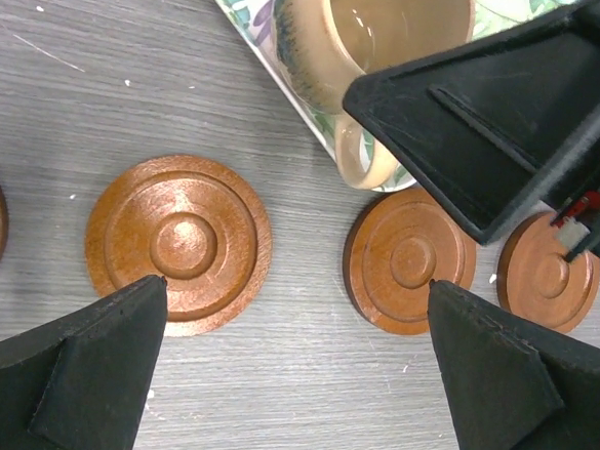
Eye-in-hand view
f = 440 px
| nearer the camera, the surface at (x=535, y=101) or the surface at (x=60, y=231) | surface at (x=535, y=101) |
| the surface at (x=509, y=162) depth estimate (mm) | 131 |
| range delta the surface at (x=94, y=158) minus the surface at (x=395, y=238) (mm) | -63 |
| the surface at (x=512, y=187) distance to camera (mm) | 130 |
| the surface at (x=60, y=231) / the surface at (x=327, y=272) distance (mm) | 169 |
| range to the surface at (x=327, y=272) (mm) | 311 |
